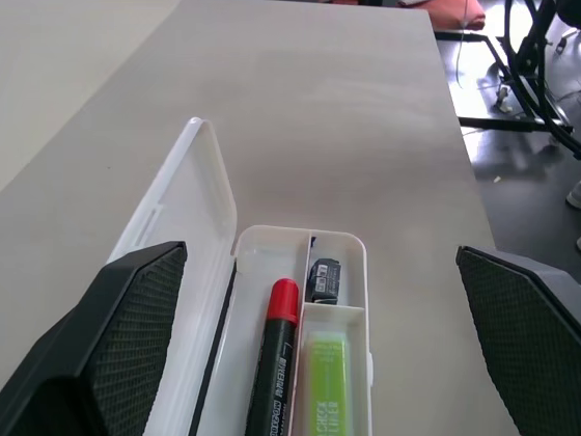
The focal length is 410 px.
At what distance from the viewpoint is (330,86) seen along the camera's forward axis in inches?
16.57

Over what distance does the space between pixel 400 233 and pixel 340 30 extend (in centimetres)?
36.7

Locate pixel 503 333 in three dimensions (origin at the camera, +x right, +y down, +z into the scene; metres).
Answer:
(0.043, 0.023, 0.080)

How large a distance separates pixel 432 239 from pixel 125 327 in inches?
9.31

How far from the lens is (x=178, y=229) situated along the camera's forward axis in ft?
0.57

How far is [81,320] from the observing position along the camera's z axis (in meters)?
0.06

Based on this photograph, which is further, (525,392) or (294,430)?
(294,430)

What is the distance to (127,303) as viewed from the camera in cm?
6.8

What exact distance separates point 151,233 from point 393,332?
14.2cm

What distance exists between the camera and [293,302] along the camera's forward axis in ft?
0.72

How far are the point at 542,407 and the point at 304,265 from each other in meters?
0.18

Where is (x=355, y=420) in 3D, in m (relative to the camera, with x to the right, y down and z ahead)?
(0.029, 0.091, 0.179)

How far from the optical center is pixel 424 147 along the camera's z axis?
1.142ft

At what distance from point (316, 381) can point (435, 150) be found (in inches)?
9.29

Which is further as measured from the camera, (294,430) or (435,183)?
(435,183)

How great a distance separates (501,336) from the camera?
0.08 metres

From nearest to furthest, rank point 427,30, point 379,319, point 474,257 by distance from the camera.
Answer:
1. point 474,257
2. point 379,319
3. point 427,30

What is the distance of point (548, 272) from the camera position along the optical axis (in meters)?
0.07

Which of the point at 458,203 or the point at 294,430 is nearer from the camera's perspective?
the point at 294,430

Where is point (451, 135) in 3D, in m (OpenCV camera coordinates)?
(0.145, -0.074, 0.365)

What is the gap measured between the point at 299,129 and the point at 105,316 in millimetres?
315

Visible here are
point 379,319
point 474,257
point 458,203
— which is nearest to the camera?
point 474,257

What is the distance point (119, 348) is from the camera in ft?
0.21
